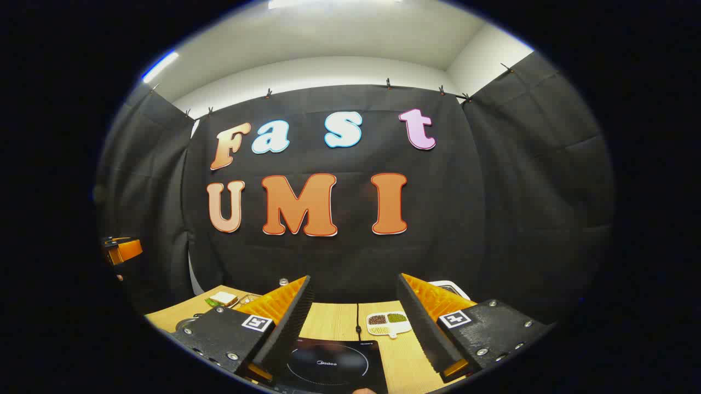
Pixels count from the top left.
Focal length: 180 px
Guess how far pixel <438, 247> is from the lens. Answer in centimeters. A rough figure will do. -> 76 centimeters.
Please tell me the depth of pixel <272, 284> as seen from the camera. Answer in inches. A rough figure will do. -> 29 inches.
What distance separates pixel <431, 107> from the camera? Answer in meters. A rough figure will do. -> 0.84 meters.
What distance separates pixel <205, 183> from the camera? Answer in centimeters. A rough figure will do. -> 76 centimeters.
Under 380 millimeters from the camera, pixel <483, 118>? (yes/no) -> No.
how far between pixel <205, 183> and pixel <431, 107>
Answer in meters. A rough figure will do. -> 1.44 meters.
